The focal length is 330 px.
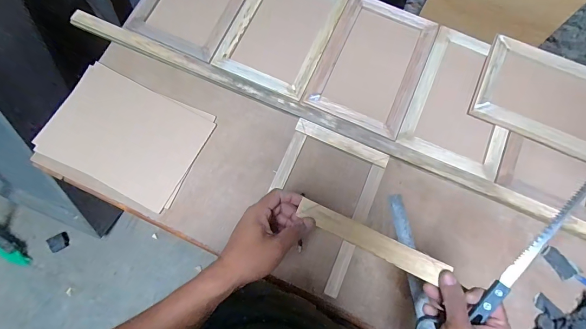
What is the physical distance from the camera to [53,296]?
134.1cm

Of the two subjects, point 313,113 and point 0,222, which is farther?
point 0,222

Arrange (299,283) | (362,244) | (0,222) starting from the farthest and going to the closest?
(0,222)
(299,283)
(362,244)

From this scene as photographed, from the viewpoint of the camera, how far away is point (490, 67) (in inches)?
27.75

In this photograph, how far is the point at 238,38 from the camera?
73.2 cm

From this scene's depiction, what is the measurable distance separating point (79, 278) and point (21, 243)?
26.5 cm

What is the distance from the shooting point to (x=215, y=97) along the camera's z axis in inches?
27.96

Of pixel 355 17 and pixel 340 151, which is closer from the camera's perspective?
pixel 340 151

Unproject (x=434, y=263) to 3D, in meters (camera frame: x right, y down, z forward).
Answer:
(0.173, 0.122, 0.409)

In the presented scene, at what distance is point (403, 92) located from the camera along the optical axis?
709 millimetres

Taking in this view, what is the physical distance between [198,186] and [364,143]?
1.117 feet

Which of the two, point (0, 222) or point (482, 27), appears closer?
point (482, 27)

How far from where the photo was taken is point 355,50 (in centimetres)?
73.9

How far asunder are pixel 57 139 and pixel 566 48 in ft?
4.273

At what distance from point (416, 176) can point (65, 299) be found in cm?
142.2

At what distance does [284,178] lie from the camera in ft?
2.174

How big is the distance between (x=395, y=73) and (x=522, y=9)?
1.387 ft

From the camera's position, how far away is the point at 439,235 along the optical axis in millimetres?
647

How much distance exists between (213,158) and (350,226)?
34.9 cm

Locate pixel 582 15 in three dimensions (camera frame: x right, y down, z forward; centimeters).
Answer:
(73.3, -37.6, 84.5)

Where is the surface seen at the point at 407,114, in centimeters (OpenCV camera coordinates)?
(23.6, -10.4, 69.1)

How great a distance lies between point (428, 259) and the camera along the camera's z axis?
41.3 centimetres

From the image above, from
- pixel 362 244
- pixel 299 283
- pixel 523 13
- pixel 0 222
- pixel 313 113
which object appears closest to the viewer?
pixel 362 244
